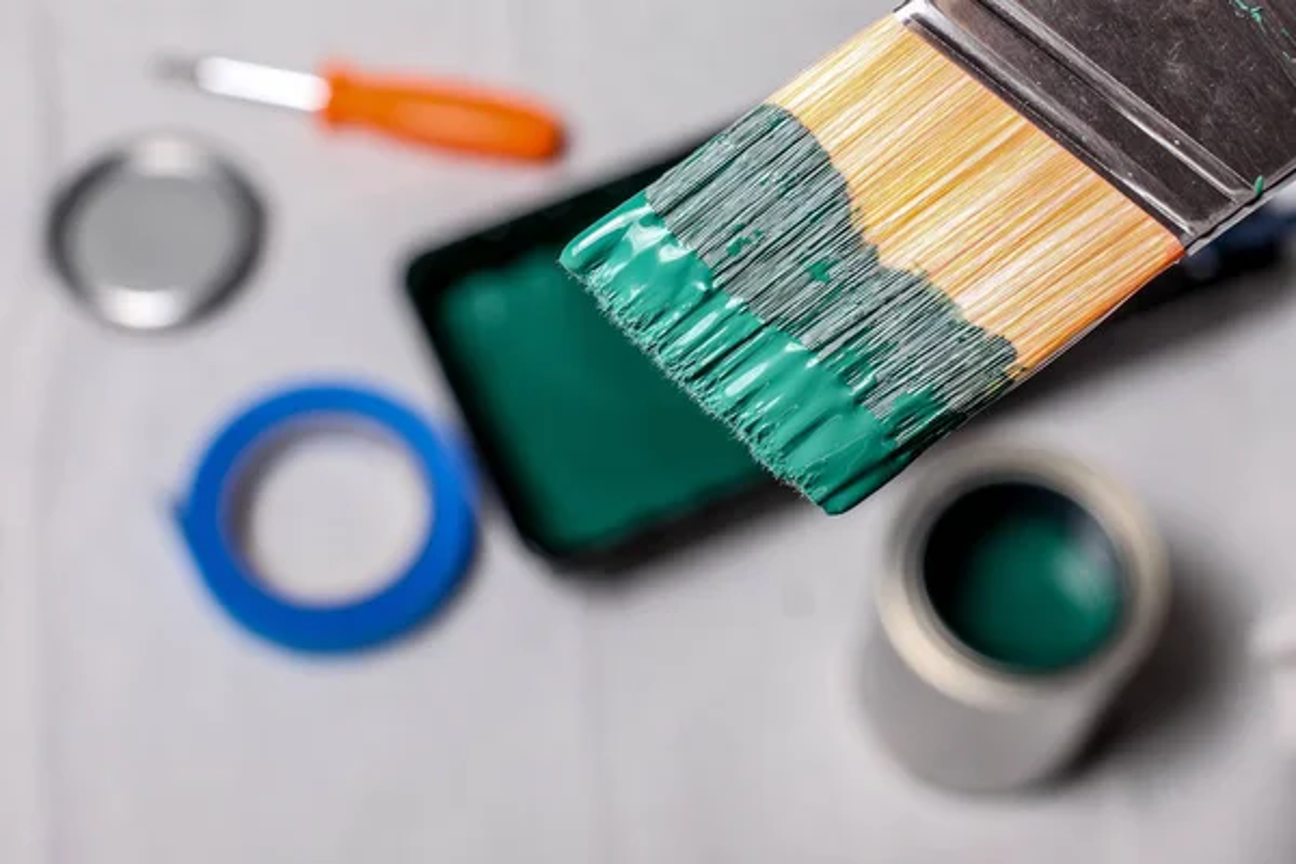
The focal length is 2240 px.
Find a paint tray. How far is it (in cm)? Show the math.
Pixel: (571, 394)
Edges: (467, 238), (670, 545)
Apparent size = √((670 − 467)² + (545 − 238)²) = 368 px
True size ≈ 14.5 cm
Depth = focal length × true size / apparent size = 2240 × 14.5 / 368 = 88.3 cm
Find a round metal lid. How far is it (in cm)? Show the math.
Pixel: (156, 234)
Edges: (52, 258), (262, 208)
Apparent size = √((262 − 52)² + (258 − 208)²) = 216 px
True size ≈ 8.8 cm
Depth = focal length × true size / apparent size = 2240 × 8.8 / 216 = 91.3 cm
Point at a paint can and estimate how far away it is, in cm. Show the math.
Pixel: (1011, 618)
Edges: (938, 783), (1076, 463)
Apparent size = √((1076 − 938)² + (783 − 463)²) = 348 px
True size ≈ 12.1 cm
Depth = focal length × true size / apparent size = 2240 × 12.1 / 348 = 77.9 cm
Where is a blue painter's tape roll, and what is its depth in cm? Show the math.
Pixel: (340, 616)
Edges: (182, 502), (474, 545)
Apparent size = √((474 − 182)² + (545 − 502)²) = 295 px
True size ≈ 11.5 cm
Depth = focal length × true size / apparent size = 2240 × 11.5 / 295 = 87.3 cm
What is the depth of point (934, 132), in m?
0.600
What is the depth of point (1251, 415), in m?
0.895
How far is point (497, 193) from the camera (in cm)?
92.4
